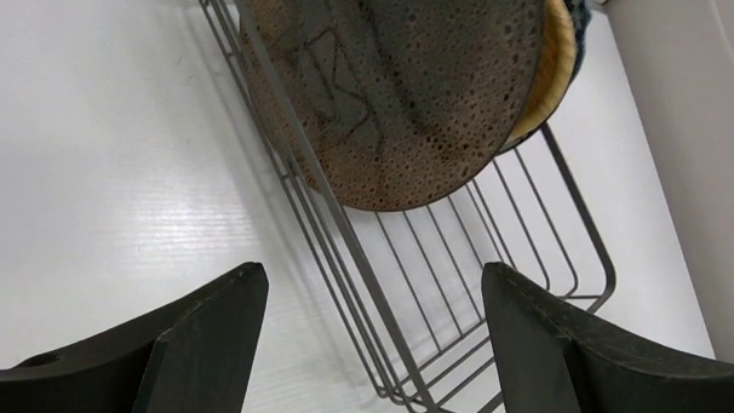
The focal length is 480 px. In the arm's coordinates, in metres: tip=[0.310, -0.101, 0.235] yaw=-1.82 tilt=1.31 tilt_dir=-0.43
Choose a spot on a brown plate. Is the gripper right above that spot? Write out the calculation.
Brown plate: at (400, 55)
Going straight down, the gripper lands at: (204, 340)
Offset right in the image ≈ 0.075 m
Offset up in the image ≈ 0.182 m
Image right, in the arm's axes = (cos(yaw), sin(yaw)) = (cos(-1.82), sin(-1.82)) = (-0.247, -0.969)
Image up, in the arm's axes = (-sin(yaw), cos(yaw)) = (0.969, -0.247)
Move = offset right × image right + offset up × image up = 0.075 × (-0.247, -0.969) + 0.182 × (0.969, -0.247) = (0.158, -0.118) m
New position = tip + move = (0.310, -0.101) + (0.158, -0.118) = (0.468, -0.219) m
Distance to move = √(0.158² + (-0.118)²) = 0.197 m
Lined up (within 0.02 m)? 0.197 ≥ 0.02, so no
